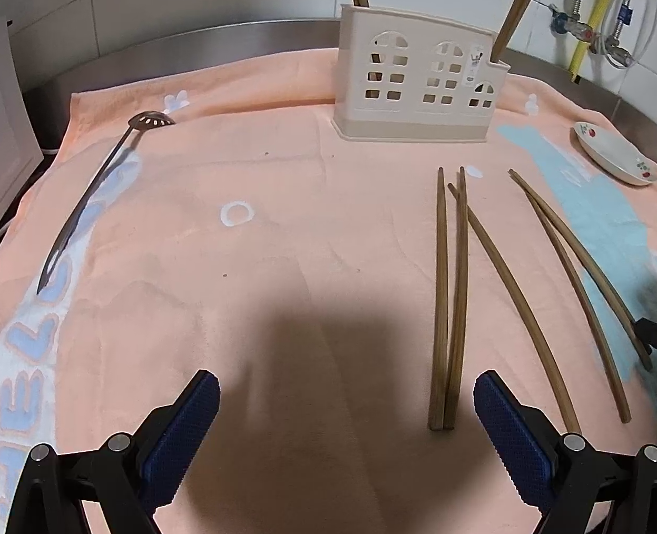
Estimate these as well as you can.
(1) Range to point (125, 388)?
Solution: about 144 mm
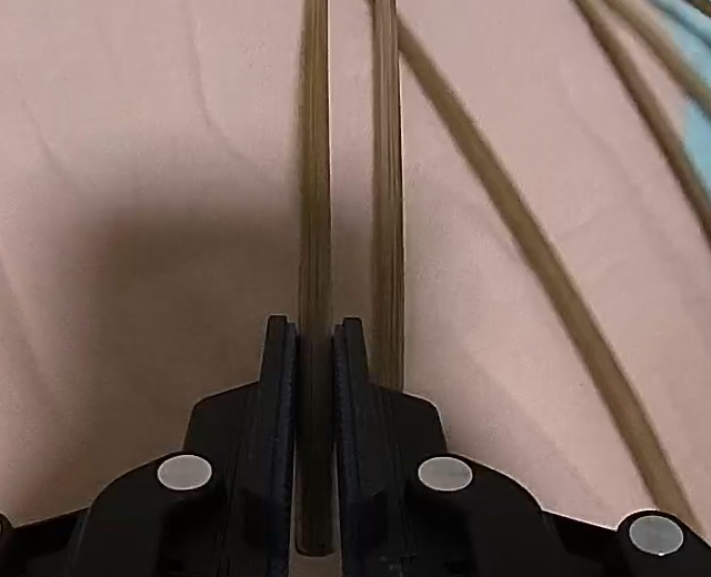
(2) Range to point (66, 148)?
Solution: about 179 mm
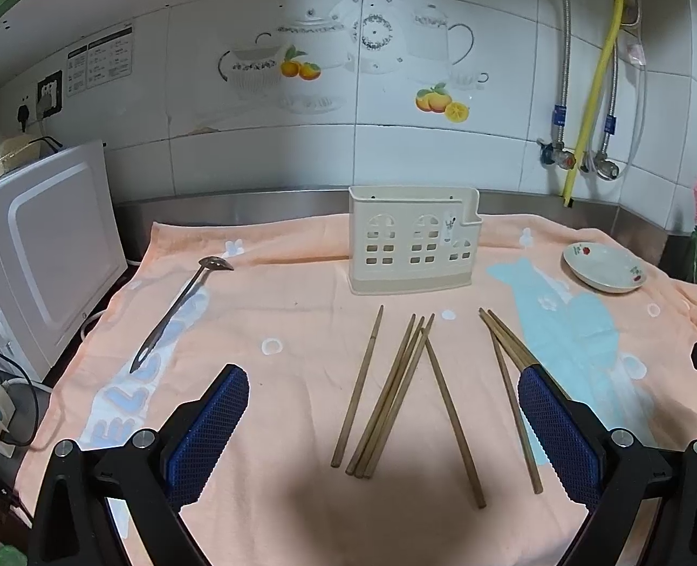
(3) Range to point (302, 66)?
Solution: about 449 mm
